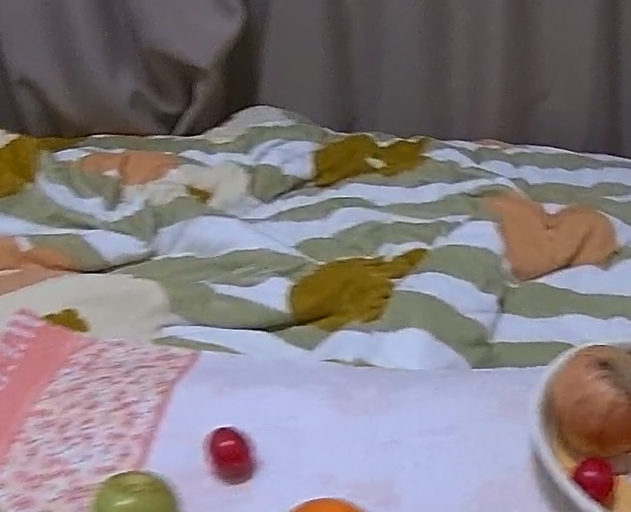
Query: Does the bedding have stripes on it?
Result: Yes, it has green and white stripes.
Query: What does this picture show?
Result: Some fruit, a pink-patterned cloth and a round container with items in it sit on a pale surface, in front of rumpled striped bedding and a grey curtain.
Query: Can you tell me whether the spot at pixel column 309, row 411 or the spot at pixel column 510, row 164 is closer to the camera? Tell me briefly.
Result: It's the spot at pixel column 309, row 411.
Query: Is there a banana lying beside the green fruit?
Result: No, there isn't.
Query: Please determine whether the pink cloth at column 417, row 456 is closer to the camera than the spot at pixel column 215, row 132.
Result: Yes.
